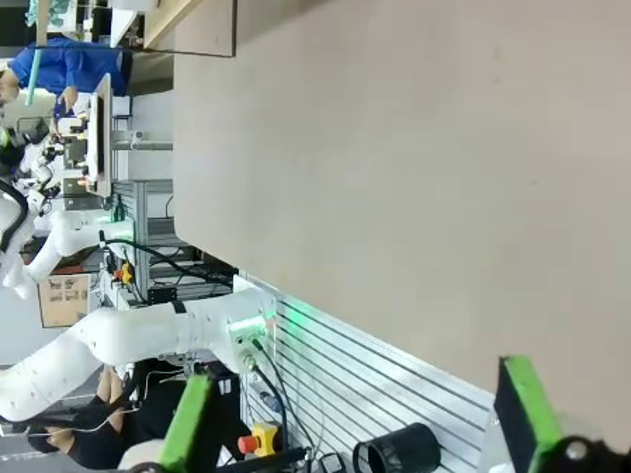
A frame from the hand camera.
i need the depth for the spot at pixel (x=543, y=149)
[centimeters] 35.9cm.
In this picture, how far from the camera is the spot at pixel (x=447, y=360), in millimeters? I'd estimate 468mm.
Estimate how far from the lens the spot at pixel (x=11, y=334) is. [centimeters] Its depth is about 553.2cm.
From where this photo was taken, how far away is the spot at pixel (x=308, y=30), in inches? Somewhere near 24.8in.
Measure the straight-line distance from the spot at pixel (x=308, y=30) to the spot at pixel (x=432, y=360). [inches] 17.0in
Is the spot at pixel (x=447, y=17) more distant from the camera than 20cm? yep
